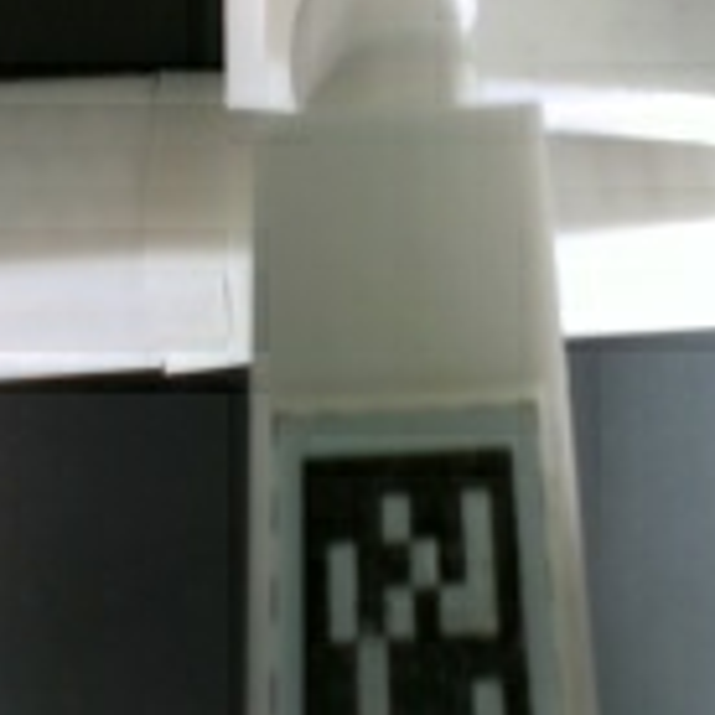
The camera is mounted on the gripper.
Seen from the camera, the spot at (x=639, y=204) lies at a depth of 16.7 centimeters.
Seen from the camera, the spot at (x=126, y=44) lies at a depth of 17.7 centimeters.
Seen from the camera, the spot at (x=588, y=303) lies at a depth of 17.6 centimeters.
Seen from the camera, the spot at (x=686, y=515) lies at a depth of 28.0 centimeters.
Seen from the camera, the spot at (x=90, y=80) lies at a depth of 18.0 centimeters.
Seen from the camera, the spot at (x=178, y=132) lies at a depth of 17.6 centimeters.
